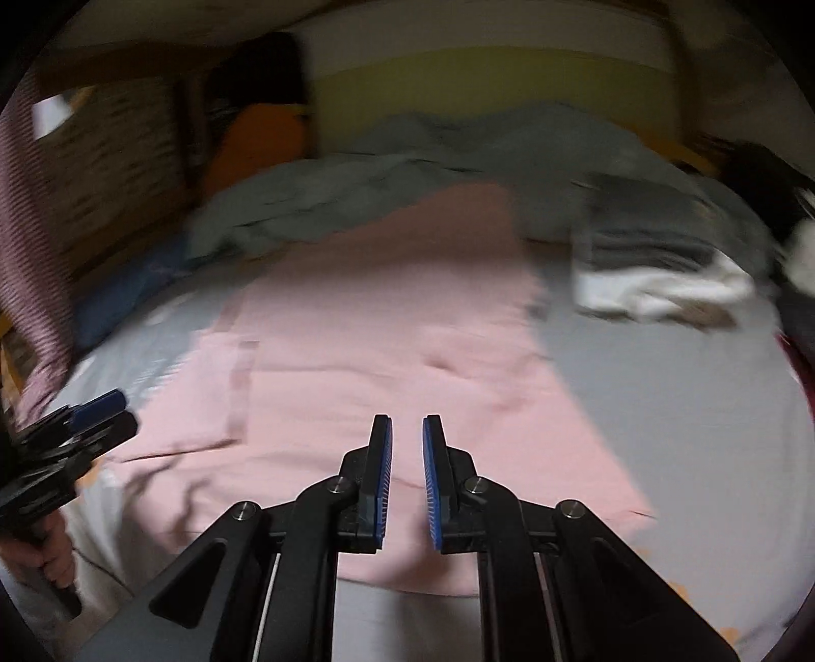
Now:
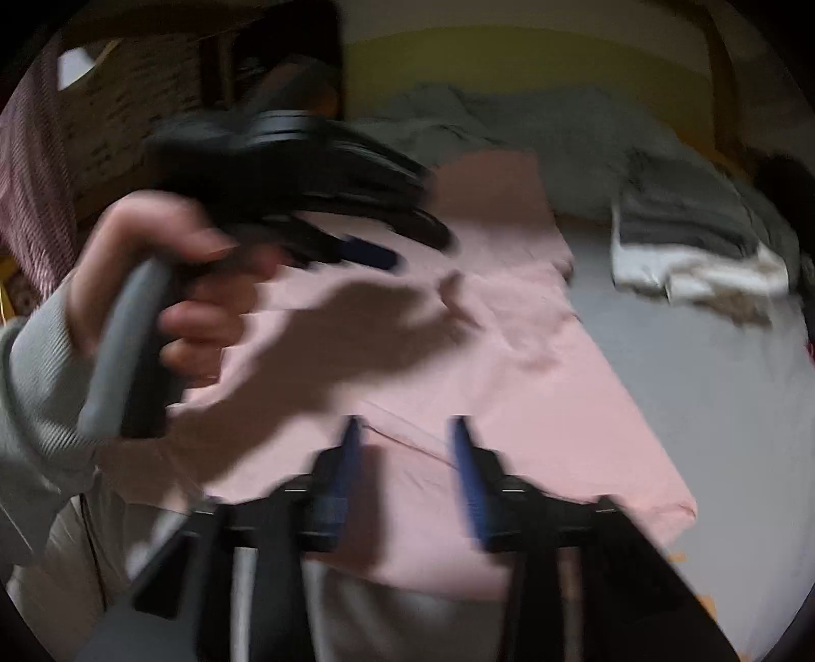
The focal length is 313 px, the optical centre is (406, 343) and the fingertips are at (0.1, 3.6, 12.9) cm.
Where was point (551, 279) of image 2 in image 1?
[520, 321]
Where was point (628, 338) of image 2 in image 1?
[595, 366]
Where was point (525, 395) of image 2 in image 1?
[500, 434]
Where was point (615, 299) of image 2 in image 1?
[584, 327]
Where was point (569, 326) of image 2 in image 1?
[536, 366]
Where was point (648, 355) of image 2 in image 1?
[613, 379]
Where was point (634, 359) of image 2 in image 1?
[600, 385]
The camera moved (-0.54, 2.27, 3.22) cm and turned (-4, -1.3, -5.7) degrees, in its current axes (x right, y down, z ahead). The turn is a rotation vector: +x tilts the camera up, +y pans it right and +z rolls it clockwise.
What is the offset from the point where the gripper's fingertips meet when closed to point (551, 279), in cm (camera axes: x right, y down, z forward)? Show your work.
In image 1: (520, 321)
Lens distortion: too large to triangulate
Estimated depth ≈ 22.7 cm
Right of the camera ≈ 11.6 cm
Down from the camera ≈ -5.1 cm
Offset = (right, down, depth) − fingertips = (11.6, -5.1, 22.7) − (0.1, 3.6, 12.9) = (11.5, -8.7, 9.8) cm
Between the fingers? no
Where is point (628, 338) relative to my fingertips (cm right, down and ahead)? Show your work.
In image 1: (595, 366)
Lens distortion: too large to triangulate
Estimated depth ≈ 18.7 cm
Right of the camera ≈ 16.3 cm
Down from the camera ≈ -0.3 cm
Offset = (right, down, depth) − fingertips = (16.3, -0.3, 18.7) − (0.1, 3.6, 12.9) = (16.2, -3.9, 5.8) cm
Between the fingers? no
